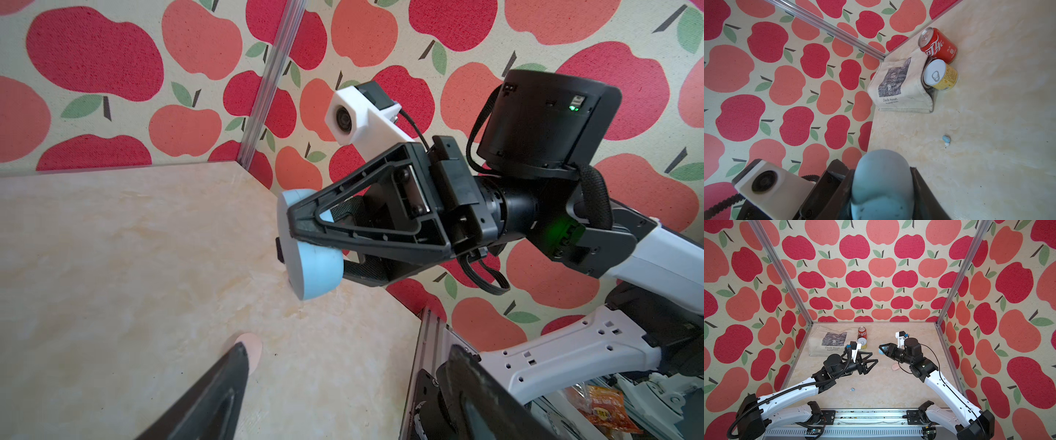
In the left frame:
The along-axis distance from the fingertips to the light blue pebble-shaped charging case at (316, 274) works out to 4.5 cm.
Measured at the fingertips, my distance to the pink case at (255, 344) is 31.9 cm.
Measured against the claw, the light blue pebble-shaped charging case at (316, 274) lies left.
